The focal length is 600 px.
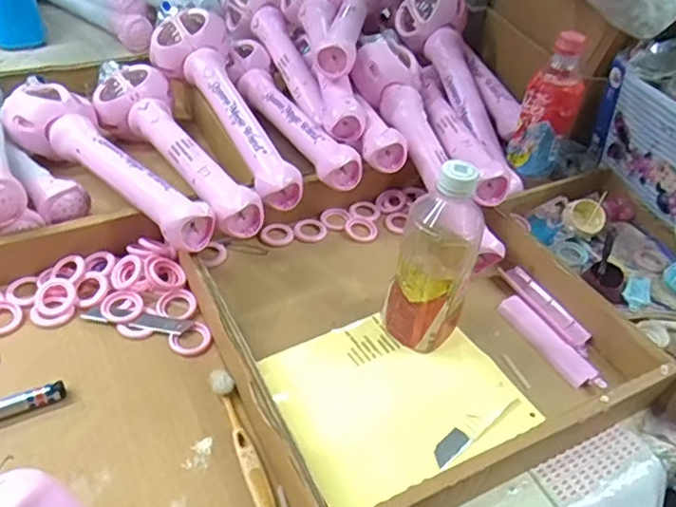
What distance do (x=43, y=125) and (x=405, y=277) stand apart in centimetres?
44.5

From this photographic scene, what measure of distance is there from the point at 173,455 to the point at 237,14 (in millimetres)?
662

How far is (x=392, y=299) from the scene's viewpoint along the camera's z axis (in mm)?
554

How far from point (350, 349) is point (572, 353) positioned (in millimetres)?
216

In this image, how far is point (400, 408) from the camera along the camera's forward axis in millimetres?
521

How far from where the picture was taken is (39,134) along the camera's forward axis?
672 millimetres

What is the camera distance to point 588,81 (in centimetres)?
74.2

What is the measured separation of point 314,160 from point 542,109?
0.864ft

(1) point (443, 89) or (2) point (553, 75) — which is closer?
(2) point (553, 75)

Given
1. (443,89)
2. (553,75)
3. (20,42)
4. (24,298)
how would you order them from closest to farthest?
(24,298)
(553,75)
(443,89)
(20,42)

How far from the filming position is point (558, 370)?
0.572 m

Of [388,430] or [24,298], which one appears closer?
[388,430]

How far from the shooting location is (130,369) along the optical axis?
526 millimetres

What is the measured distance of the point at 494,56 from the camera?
88.5cm

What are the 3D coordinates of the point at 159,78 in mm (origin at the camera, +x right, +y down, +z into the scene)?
(-224, -219, 746)

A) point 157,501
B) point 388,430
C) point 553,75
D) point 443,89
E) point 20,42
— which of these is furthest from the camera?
point 20,42

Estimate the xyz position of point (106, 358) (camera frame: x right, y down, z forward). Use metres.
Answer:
(-0.206, 0.093, 0.531)

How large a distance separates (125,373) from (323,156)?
30.8 cm

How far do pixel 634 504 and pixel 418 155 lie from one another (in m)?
0.412

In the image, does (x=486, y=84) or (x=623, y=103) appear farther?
(x=486, y=84)

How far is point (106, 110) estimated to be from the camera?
0.729 m

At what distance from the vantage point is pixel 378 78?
736 millimetres

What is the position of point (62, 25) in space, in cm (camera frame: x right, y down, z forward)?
(-45.7, -37.8, 98.8)
